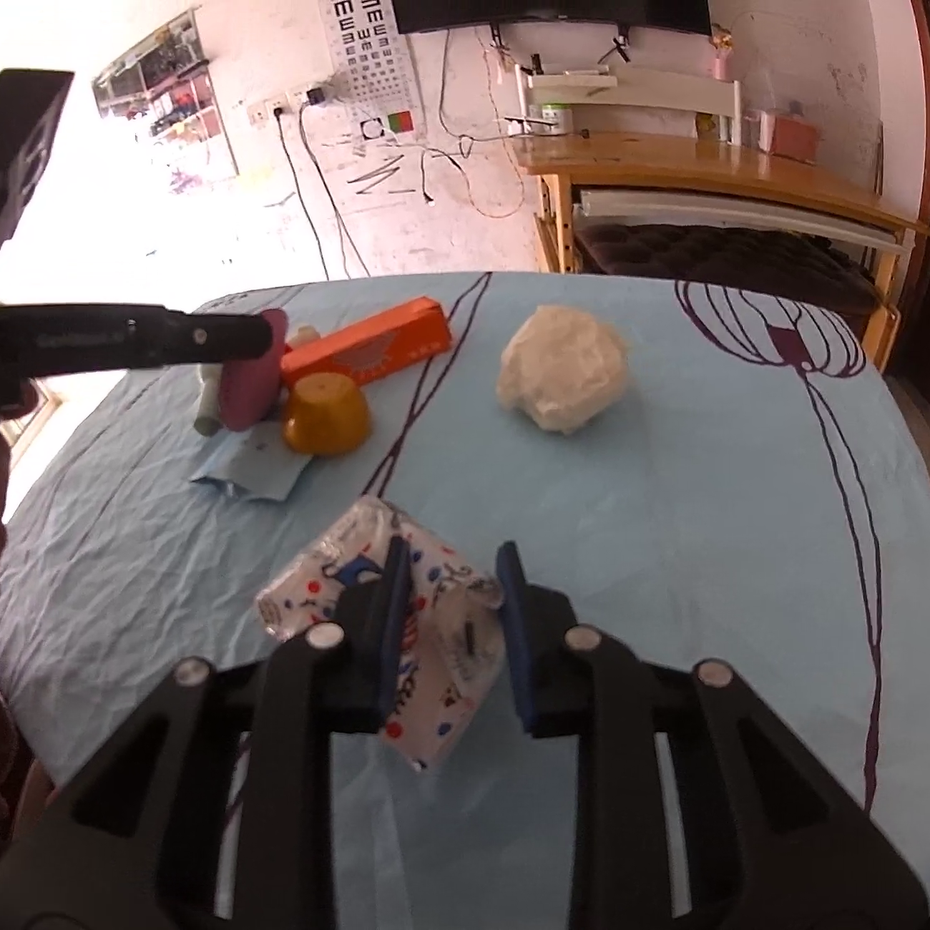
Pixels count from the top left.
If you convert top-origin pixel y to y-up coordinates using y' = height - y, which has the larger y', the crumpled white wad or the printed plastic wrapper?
the crumpled white wad

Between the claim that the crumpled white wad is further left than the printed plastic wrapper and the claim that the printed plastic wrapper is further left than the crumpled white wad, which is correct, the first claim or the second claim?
the second claim

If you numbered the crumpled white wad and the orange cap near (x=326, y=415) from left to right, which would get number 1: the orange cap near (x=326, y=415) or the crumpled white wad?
the orange cap

